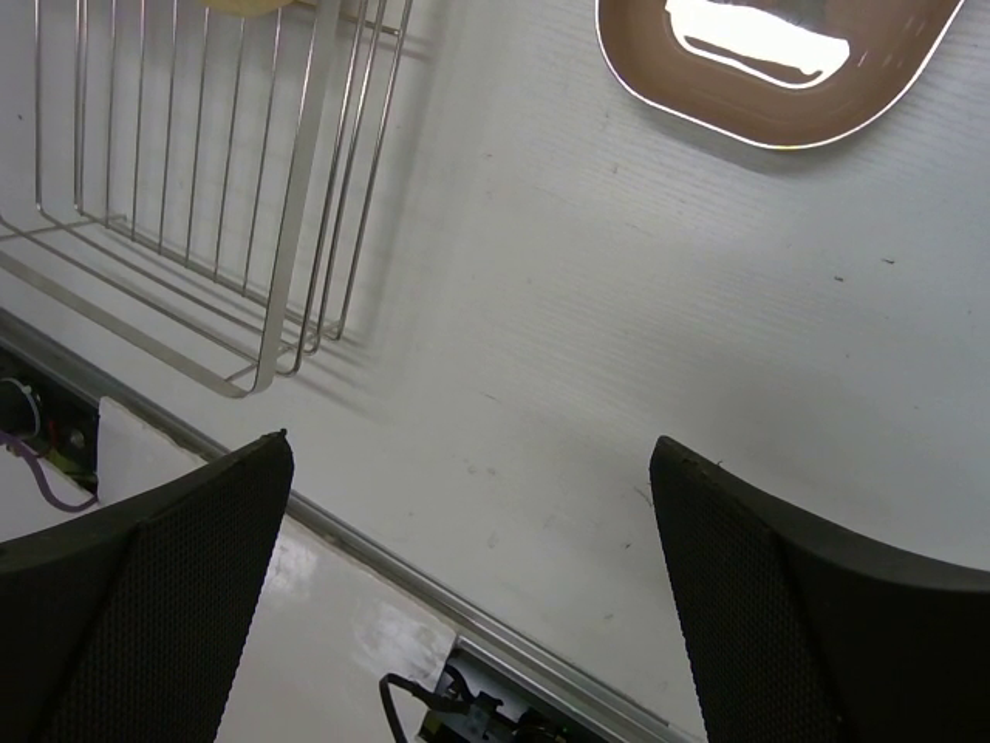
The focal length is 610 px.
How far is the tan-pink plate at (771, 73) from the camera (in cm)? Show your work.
Actual span ~ 13.1 cm
Edge pixels: (614, 74), (919, 74)
Span in pixels = 919 - 614 = 305 px
Depth = focal length * actual span / span in pixels = 610 * 13.1 / 305 = 26.2 cm
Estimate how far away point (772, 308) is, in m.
0.313
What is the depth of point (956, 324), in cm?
28.0
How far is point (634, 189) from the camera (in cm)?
32.7
